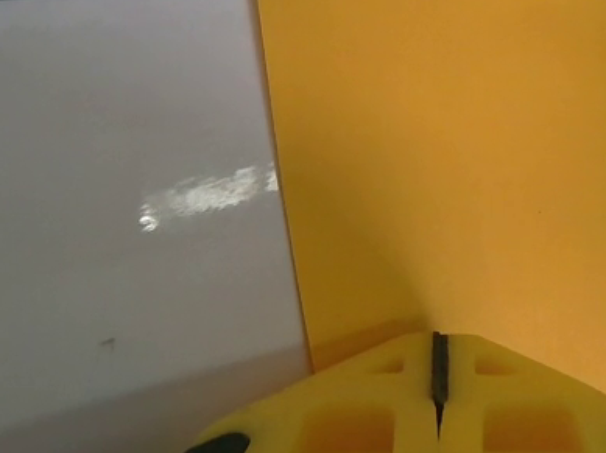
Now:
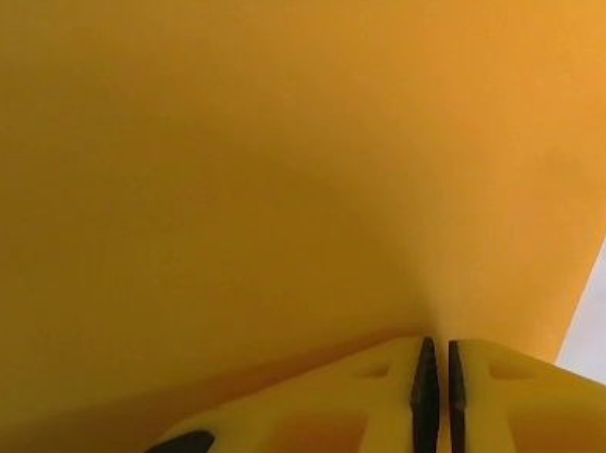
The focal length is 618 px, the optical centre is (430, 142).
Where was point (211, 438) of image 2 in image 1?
on the gripper
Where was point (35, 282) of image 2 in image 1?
out of view
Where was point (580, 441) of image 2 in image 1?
on the gripper
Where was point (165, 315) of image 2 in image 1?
out of view
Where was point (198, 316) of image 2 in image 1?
out of view
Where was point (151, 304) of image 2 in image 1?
out of view
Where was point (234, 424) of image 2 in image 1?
on the gripper
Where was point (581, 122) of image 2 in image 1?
out of view
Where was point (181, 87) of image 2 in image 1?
out of view
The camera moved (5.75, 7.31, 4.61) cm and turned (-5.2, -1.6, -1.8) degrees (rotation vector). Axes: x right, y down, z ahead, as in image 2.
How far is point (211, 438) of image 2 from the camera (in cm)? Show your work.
Match in image 1: it moves with the camera, so can't triangulate
Depth ≈ 6.3 cm
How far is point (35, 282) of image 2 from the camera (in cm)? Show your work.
Match in image 1: out of view, so can't triangulate
Depth ≈ 6.7 cm
